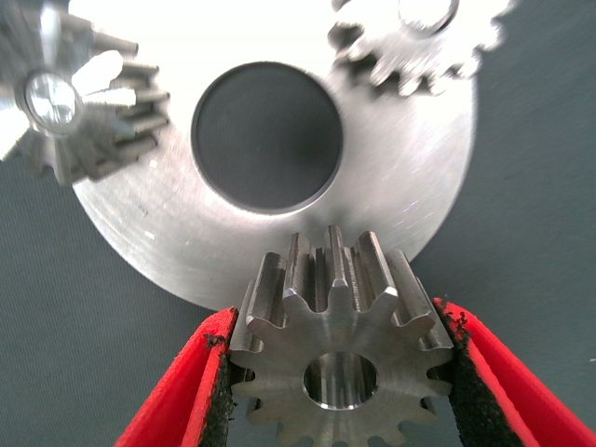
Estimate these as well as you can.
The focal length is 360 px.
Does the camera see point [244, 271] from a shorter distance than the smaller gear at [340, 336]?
no
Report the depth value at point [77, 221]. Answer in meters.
~0.130 m
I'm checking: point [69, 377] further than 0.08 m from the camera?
yes
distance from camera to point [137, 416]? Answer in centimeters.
~6.1 cm
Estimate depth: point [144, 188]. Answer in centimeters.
~12.0 cm
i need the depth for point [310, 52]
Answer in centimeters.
~10.8 cm
